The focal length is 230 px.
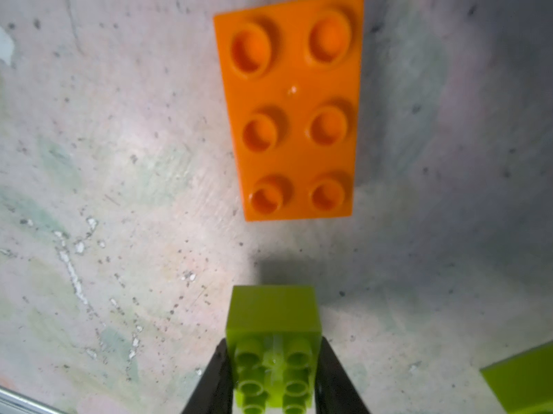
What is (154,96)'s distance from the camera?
7.7cm

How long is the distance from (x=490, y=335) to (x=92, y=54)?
188 mm

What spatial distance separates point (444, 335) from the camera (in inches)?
4.32

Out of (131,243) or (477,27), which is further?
(131,243)

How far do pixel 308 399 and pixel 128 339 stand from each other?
105mm

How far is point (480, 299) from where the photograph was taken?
10.0cm

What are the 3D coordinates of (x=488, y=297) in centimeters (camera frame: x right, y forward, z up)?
(8.8, 10.0, -3.5)

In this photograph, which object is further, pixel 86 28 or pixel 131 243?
pixel 131 243

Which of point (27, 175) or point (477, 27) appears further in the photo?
point (27, 175)

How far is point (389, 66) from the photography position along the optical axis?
7.0 centimetres

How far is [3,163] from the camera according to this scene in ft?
0.29

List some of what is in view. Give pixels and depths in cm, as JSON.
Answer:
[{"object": "lime brick", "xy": [273, 315], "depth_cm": 7.9}, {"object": "loose orange brick", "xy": [292, 107], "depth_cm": 5.5}]

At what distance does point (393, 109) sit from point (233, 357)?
0.09m

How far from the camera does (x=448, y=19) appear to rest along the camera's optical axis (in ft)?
0.21

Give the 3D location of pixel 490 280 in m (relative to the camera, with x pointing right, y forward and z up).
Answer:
(0.086, 0.096, -0.028)

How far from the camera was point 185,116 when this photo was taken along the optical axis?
79 millimetres

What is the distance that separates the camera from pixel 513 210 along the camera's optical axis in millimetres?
84

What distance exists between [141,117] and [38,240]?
0.08m
